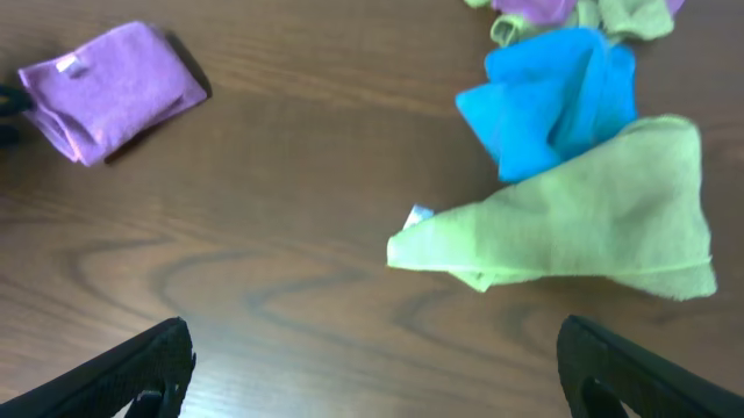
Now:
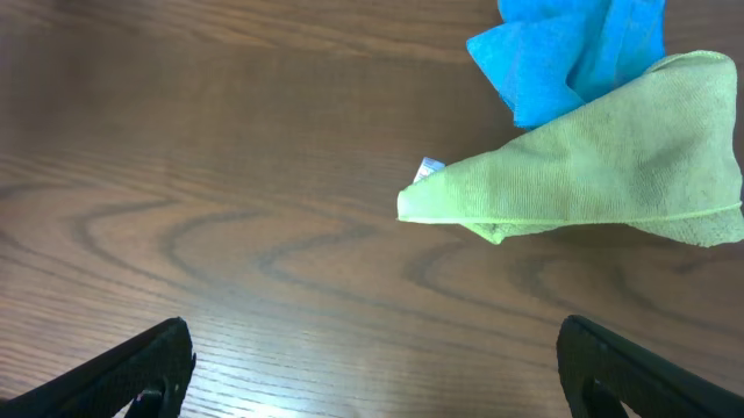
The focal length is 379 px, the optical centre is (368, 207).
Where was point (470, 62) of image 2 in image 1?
[458, 116]
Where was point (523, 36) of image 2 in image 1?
[508, 96]
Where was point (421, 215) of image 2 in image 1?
[410, 261]
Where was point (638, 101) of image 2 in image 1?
[613, 161]
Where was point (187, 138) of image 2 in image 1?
[185, 178]
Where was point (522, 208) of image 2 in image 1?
[507, 258]
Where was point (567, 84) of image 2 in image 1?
[548, 142]
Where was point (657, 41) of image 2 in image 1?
[629, 105]
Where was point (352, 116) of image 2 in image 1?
[346, 163]
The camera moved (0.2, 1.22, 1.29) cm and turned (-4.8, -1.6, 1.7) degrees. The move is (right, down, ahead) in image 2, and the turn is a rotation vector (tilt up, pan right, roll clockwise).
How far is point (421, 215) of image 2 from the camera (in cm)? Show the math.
Match in image 1: (410, 261)
Lens distortion: small
Without the rotation = (410, 261) rotated by (4.8, 1.6, -1.7) degrees = (421, 228)
Parallax in y = 228 - 215 = 13 px
Pixels from centre = 228 - 207 = 21 px
Depth = (focal length × move down - pixels from centre × move ahead) / parallax = (379 × 1.22 - 21 × 1.29) / 13 = (462.38 - 27.09) / 13 = 435.29 / 13 = 33.5 cm
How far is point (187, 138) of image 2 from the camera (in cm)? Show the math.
Match in image 1: (185, 178)
Lens distortion: small
Without the rotation = (185, 178) rotated by (4.8, 1.6, -1.7) degrees = (195, 152)
Parallax in y = 152 - 138 = 14 px
Pixels from centre = 152 - 207 = -55 px
Depth = (focal length × move down - pixels from centre × move ahead) / parallax = (379 × 1.22 - (-55) × 1.29) / 14 = (462.38 - (-70.95)) / 14 = 533.33 / 14 = 38.1 cm
